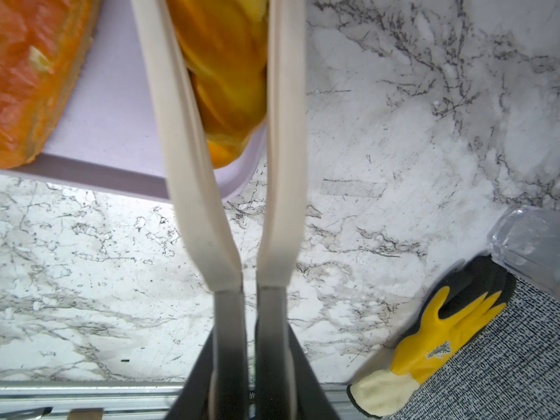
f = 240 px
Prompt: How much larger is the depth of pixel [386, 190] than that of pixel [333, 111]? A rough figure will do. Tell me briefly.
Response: 5 centimeters farther.

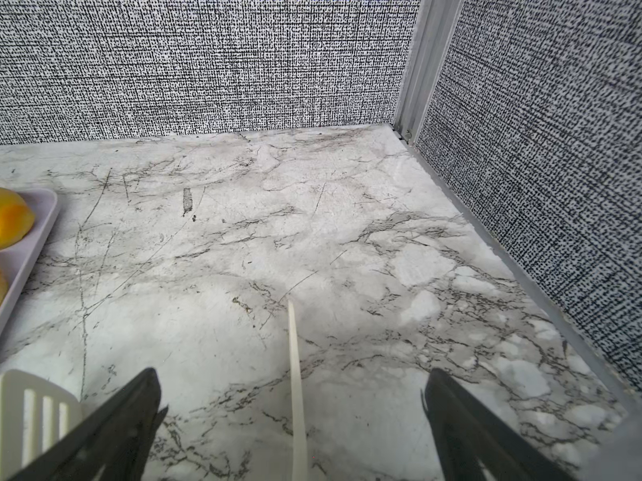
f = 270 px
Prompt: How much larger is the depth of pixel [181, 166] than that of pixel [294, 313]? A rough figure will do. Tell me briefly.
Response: 12 centimeters farther.

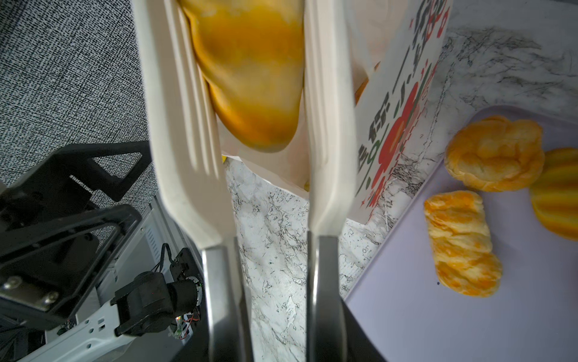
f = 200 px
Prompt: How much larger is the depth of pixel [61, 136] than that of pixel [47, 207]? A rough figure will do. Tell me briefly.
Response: 26 centimeters farther.

